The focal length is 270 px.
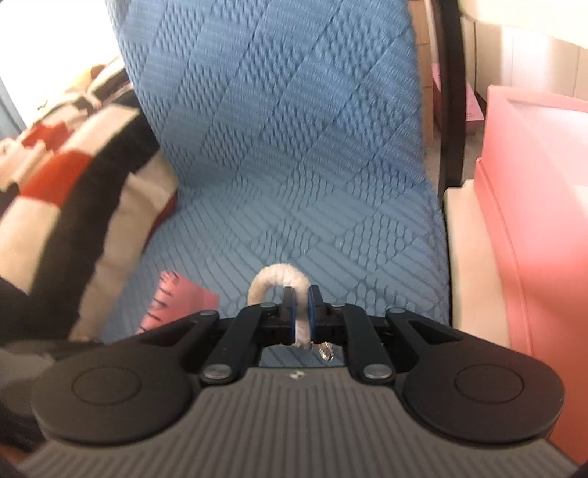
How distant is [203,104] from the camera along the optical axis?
0.965 ft

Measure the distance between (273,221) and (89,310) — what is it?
0.26 meters

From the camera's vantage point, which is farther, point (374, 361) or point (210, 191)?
point (210, 191)

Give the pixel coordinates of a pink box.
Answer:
(540,235)

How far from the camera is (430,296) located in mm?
194

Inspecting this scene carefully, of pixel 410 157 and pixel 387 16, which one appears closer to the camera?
pixel 387 16

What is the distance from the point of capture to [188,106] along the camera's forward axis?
294 mm

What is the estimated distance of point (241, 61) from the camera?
0.25 meters

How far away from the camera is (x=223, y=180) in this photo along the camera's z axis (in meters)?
0.36

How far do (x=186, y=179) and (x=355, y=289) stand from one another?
28.5 cm

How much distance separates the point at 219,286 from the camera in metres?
0.25

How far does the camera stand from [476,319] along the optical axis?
17.3cm

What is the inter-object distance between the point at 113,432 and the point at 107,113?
452 millimetres

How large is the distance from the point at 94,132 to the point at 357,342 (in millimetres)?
422

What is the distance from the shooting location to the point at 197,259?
0.925 feet

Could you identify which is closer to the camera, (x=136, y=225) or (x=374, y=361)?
(x=374, y=361)

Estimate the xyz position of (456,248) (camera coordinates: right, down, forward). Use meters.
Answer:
(0.146, 0.014, 0.222)

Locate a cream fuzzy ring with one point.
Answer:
[279,278]

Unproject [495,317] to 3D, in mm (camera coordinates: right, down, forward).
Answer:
(158, 67, 168)

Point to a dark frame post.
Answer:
(450, 92)
